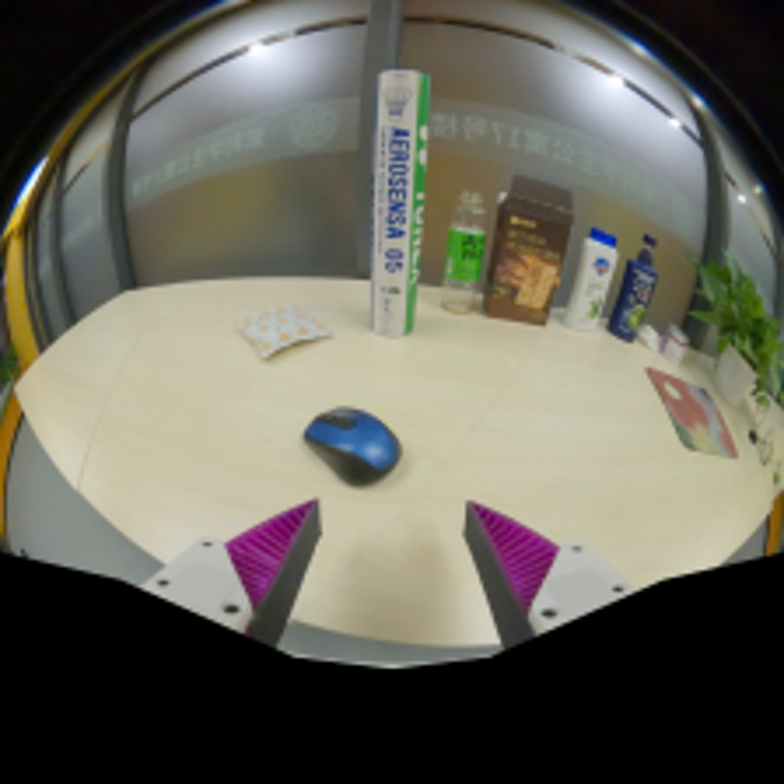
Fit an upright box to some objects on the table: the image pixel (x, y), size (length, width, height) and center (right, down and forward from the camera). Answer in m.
- blue computer mouse: [355, 446]; [0.078, 0.051, 0.037]; [-0.035, 0.048, 0.258] m

